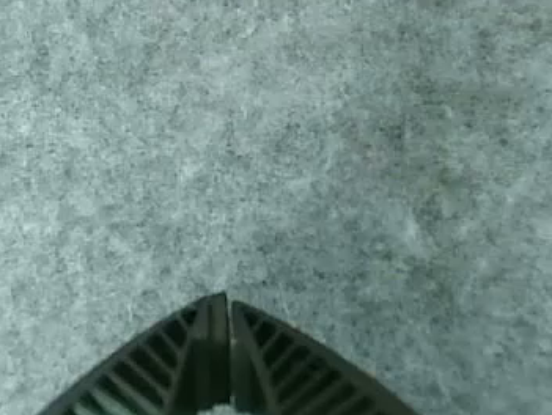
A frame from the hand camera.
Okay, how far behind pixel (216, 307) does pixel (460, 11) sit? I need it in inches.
1.8 inches
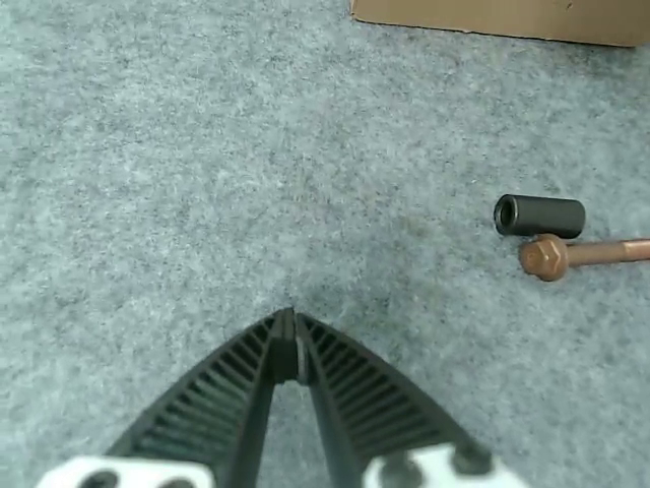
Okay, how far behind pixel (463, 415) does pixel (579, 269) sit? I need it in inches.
1.4 inches
